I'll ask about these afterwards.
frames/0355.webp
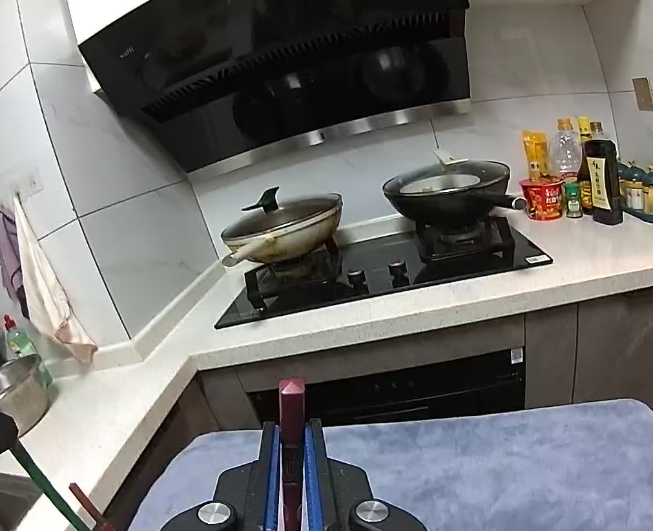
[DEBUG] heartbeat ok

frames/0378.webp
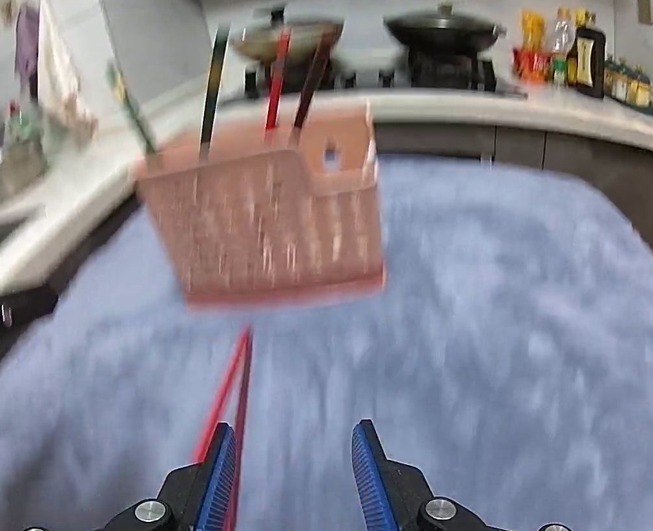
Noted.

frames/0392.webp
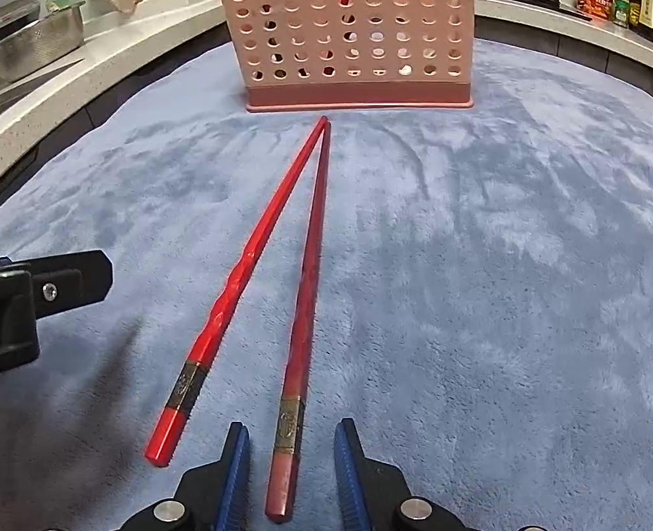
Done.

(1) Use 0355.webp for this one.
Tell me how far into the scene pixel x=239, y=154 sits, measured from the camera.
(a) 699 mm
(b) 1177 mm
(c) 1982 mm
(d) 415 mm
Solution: b
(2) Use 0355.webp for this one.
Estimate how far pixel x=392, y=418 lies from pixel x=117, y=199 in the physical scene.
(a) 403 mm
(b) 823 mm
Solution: b
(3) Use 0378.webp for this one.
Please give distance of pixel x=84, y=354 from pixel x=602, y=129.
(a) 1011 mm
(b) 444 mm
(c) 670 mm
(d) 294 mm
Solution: a
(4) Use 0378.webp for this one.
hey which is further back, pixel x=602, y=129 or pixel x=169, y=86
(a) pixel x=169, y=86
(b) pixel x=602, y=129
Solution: a
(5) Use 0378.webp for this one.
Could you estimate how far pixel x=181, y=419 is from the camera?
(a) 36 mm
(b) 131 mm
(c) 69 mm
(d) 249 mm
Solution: d
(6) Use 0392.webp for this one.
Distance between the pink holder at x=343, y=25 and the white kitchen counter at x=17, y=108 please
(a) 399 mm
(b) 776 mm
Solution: a
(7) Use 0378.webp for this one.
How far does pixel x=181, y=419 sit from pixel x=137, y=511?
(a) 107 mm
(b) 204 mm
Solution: b
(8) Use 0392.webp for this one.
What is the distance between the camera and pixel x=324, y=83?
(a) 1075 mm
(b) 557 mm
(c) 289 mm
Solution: c
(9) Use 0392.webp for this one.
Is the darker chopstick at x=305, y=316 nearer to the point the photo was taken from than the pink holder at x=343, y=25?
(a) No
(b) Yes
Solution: b
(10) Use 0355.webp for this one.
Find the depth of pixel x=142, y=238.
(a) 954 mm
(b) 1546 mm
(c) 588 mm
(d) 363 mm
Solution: a
